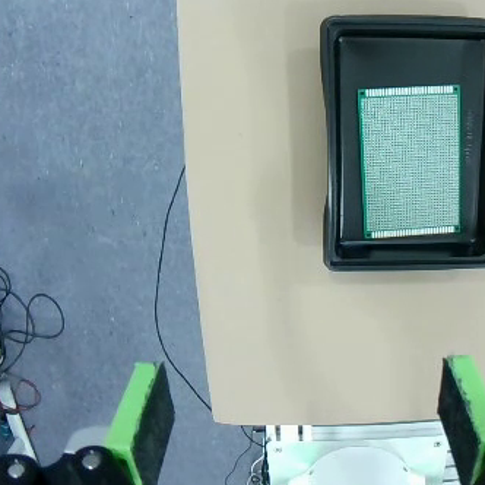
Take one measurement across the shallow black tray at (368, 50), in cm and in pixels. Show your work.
Actual size ≈ 18.8 cm
Opposite edges: (416, 16), (416, 268)
Size in pixels = 268 - 16 = 252 px
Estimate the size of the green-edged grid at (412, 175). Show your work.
Actual size ≈ 12.0 cm
Opposite edges: (408, 86), (415, 235)
Size in pixels = √((415 - 408)² + (235 - 86)²) = 149 px
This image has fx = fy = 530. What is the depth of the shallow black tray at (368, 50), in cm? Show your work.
Distance from the camera = focal length × actual size / size in pixels = 530 × 18.8 / 252 = 39.5 cm
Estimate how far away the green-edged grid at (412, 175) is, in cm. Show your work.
Distance from the camera = focal length × actual size / size in pixels = 530 × 12.0 / 149 = 42.7 cm
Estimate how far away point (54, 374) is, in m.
1.483
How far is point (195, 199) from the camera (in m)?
0.418
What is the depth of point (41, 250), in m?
1.359
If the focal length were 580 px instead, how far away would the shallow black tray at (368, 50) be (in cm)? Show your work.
Distance from the camera = focal length × actual size / size in pixels = 580 × 18.8 / 252 = 43.3 cm
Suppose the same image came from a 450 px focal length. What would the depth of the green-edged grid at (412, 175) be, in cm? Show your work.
Distance from the camera = focal length × actual size / size in pixels = 450 × 12.0 / 149 = 36.2 cm
